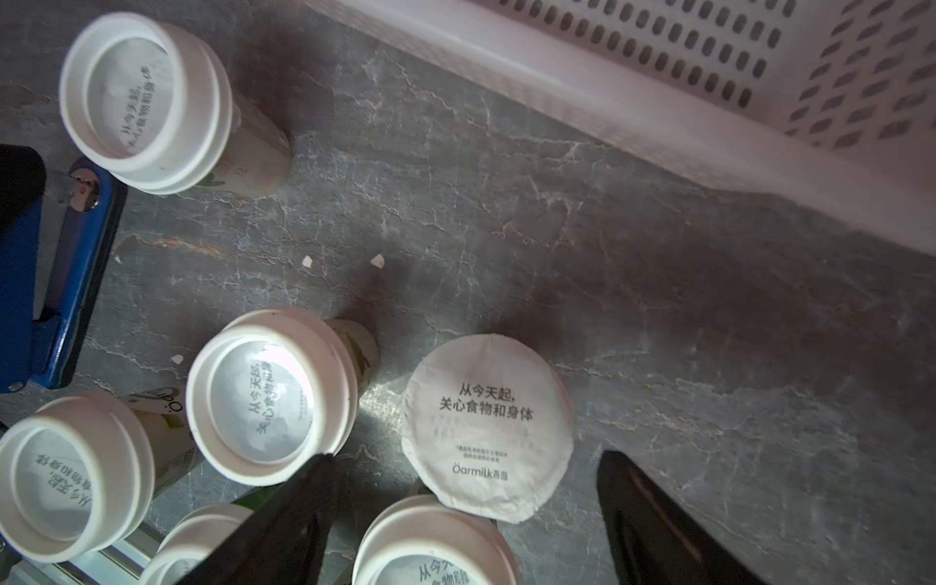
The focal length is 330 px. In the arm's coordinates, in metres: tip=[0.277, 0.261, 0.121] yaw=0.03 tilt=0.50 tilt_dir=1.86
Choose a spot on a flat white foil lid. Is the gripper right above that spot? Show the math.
Flat white foil lid: pixel (487, 425)
Spot straight below the gripper: (479, 415)
Error right in the image ≈ 0.003 m
Error up in the image ≈ -0.003 m
Image right, in the arm's axes = (cos(yaw), sin(yaw)) = (cos(0.03), sin(0.03)) = (1.000, 0.030)
Image up, in the arm's axes = (-sin(yaw), cos(yaw)) = (-0.030, 1.000)
Move = error right * image right + error up * image up = 0.003 * (1.000, 0.030) + (-0.003) * (-0.030, 1.000) = (0.003, -0.003) m
Target = tip + move = (0.277, 0.261) + (0.003, -0.003) = (0.280, 0.258) m
Length of the move = sqrt(0.003^2 + (-0.003)^2) = 0.004 m
Lined up (within 0.02 m)? 0.004 < 0.02, so yes
